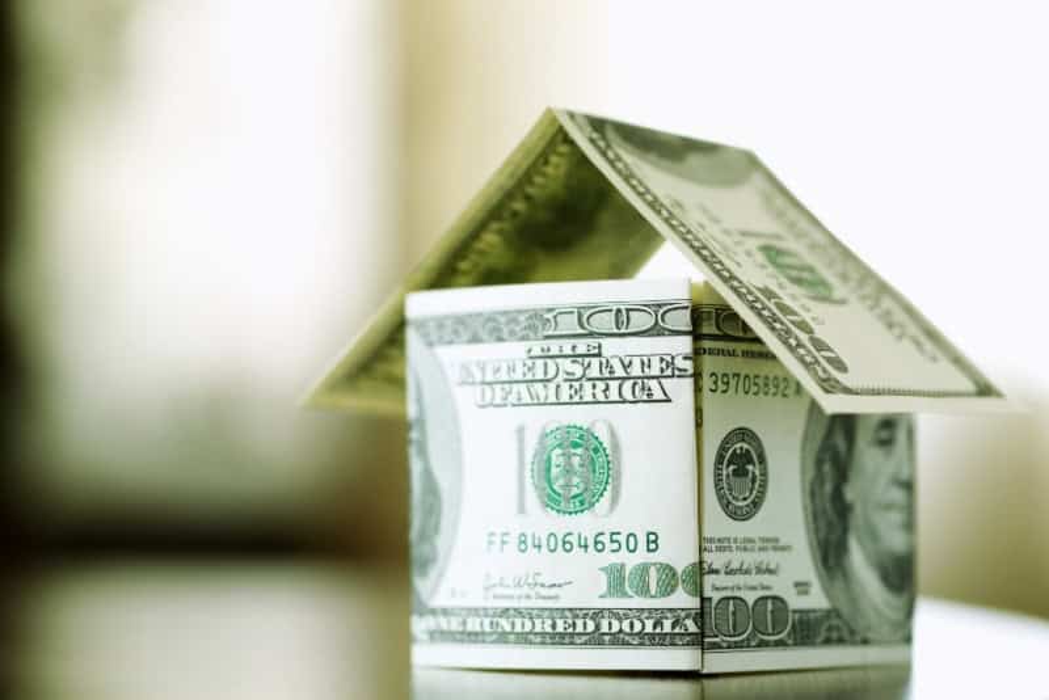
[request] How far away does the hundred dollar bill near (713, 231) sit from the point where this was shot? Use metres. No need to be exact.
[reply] ~0.36 m
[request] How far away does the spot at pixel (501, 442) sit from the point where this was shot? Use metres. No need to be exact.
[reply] ~0.36 m
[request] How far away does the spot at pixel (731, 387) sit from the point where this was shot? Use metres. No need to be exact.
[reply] ~0.35 m
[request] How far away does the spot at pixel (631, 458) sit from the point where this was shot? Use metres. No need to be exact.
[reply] ~0.35 m
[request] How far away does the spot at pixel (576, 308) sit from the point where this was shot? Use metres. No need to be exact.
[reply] ~0.35 m
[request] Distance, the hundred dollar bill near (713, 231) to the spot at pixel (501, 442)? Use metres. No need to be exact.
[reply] ~0.05 m
